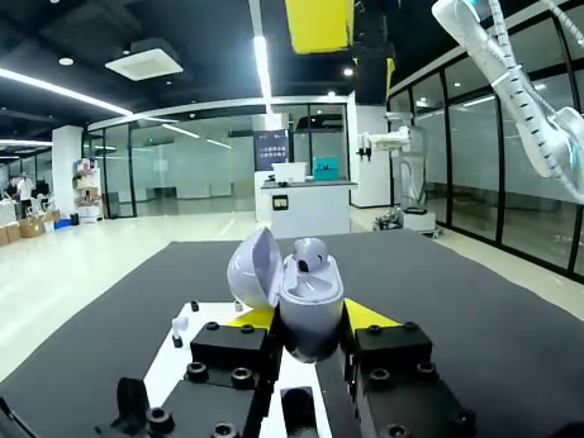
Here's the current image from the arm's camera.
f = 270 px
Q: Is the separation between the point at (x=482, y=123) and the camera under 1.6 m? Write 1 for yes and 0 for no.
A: 0
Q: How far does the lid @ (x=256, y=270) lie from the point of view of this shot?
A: Its depth is about 0.10 m.
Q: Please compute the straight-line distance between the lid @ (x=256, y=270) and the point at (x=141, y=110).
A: Somewhere around 5.50 m.
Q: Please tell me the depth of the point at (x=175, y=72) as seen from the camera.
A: 2.99 m from the camera.
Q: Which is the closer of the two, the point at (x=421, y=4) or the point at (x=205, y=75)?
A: Looks like the point at (x=421, y=4).
